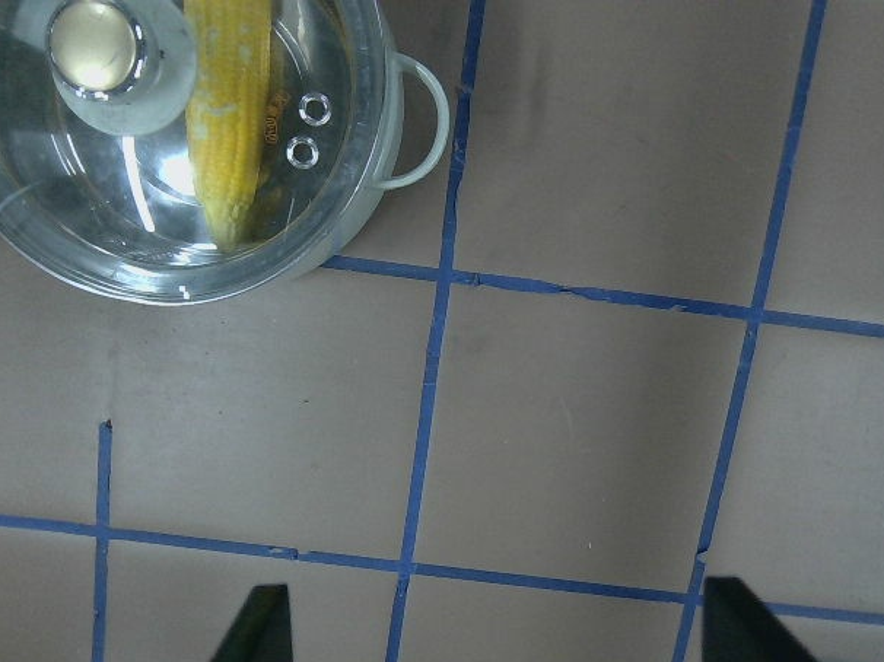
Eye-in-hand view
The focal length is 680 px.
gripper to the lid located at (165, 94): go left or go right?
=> left
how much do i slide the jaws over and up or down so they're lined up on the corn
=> left: 0.135 m and up: 0.169 m
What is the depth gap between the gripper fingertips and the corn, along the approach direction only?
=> 0.244 m
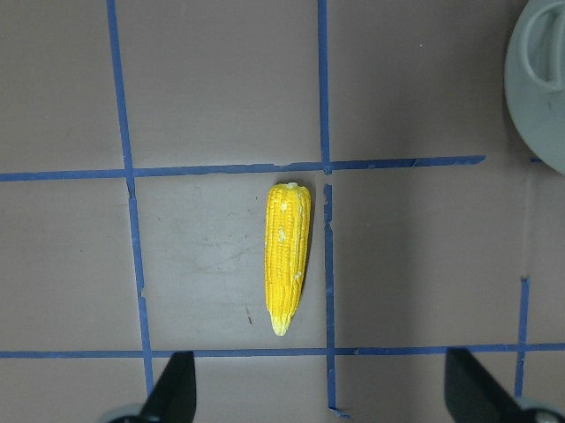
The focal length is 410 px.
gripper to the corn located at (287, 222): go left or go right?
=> left
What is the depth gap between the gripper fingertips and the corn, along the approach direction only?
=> 0.288 m
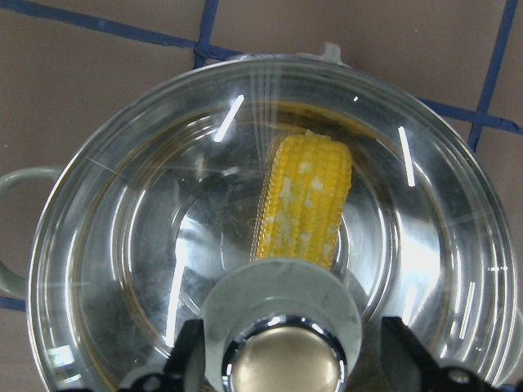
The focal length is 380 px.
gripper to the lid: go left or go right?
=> left
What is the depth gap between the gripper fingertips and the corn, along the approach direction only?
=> 0.069 m
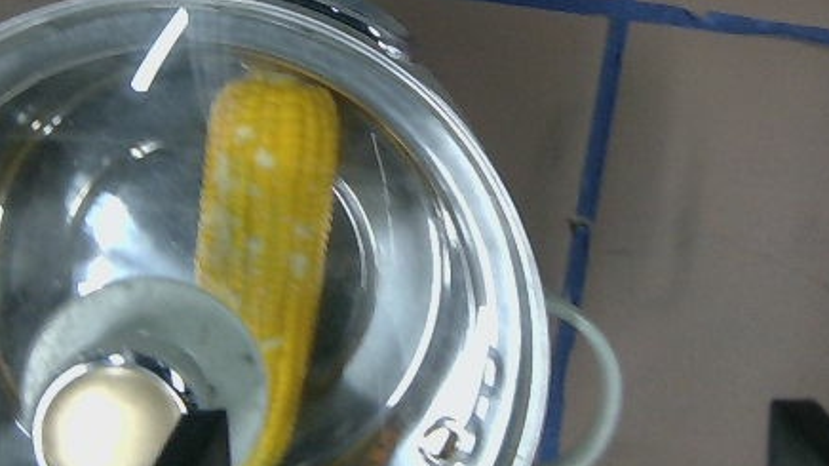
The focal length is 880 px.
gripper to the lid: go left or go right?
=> left
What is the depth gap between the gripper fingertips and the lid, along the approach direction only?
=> 0.211 m
